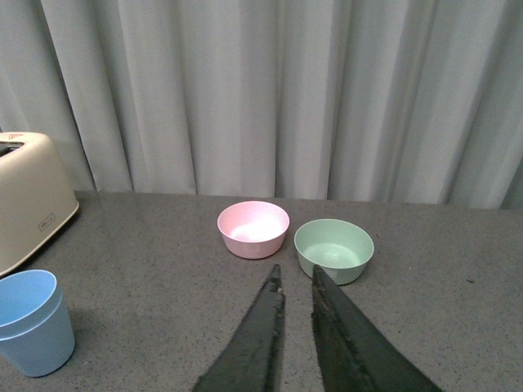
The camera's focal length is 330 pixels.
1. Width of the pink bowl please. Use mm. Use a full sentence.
Edge to edge, the pink bowl spans 114 millimetres.
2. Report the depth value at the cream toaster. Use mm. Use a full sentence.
The cream toaster sits 537 millimetres from the camera.
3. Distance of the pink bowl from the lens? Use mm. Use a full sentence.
The camera depth at the pink bowl is 599 millimetres.
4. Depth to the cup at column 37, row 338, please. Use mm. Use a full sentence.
The camera depth at the cup at column 37, row 338 is 329 millimetres.
